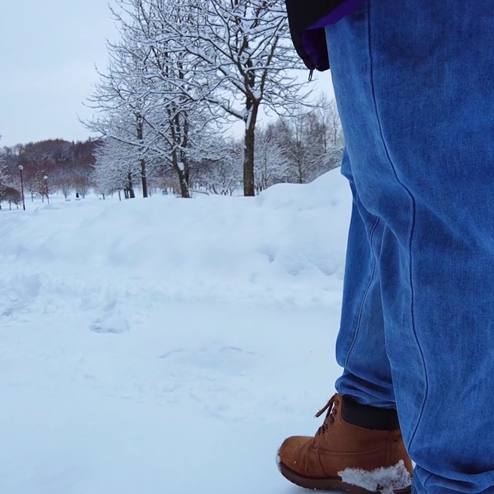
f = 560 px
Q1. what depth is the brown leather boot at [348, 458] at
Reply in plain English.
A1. The z-distance from the camera to the brown leather boot at [348, 458] is 43.4 inches.

